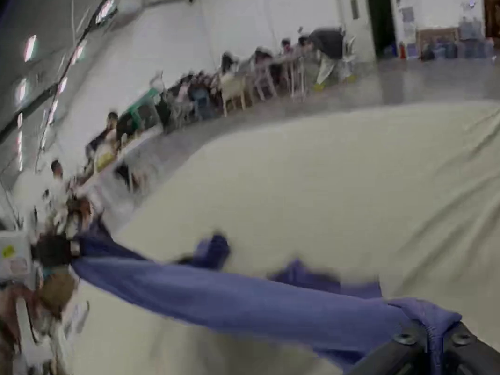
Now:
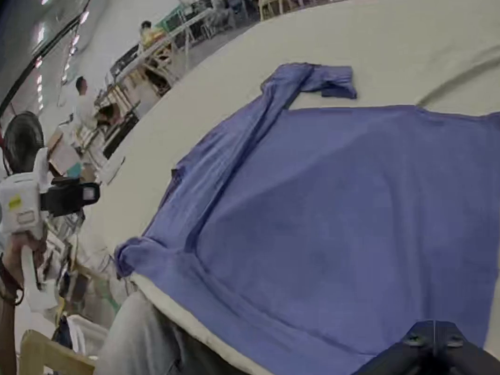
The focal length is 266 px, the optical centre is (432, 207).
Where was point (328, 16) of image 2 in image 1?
[271, 150]
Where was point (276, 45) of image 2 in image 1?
[218, 196]
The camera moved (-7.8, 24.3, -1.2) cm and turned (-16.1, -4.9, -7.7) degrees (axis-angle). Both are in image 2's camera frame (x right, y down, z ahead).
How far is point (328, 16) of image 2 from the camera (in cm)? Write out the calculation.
In image 1: (271, 150)
Lens distortion: too large to triangulate
Depth ≈ 88.7 cm
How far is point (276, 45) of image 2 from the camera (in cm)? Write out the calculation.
In image 1: (218, 196)
Lens distortion: too large to triangulate
Depth ≈ 72.4 cm
